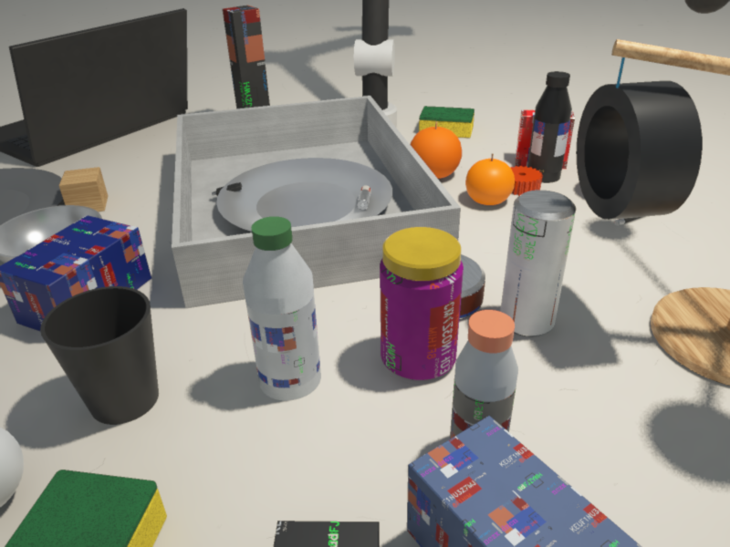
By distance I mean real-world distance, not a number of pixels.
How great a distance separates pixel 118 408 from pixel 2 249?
330 millimetres

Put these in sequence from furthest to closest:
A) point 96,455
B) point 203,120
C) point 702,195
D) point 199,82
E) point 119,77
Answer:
point 199,82 > point 119,77 > point 203,120 > point 702,195 > point 96,455

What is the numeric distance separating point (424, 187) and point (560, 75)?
24.9 centimetres

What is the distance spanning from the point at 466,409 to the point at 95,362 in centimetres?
27.6

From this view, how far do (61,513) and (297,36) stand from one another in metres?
1.501

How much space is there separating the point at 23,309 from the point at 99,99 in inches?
19.73

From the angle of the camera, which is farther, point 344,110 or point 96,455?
point 344,110

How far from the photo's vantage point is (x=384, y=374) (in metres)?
0.550

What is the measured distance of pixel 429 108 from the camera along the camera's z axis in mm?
1048

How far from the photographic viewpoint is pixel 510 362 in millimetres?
412

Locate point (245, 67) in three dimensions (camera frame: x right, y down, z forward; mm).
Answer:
(-189, -327, 971)

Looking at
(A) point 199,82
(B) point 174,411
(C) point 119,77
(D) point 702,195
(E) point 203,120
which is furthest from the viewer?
(A) point 199,82

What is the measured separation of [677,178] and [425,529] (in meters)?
0.315

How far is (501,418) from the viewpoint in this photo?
0.430 metres

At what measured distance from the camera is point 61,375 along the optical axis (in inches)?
22.03

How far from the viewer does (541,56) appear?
142.5 cm

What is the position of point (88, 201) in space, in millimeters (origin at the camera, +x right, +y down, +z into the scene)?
(-368, -97, 815)

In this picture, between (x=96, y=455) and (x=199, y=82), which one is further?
(x=199, y=82)

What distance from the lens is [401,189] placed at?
0.852 m

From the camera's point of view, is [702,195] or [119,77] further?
[119,77]

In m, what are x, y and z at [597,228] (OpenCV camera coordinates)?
(0.288, -0.056, 0.758)

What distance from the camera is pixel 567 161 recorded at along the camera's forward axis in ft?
2.946

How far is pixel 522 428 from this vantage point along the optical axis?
493 mm
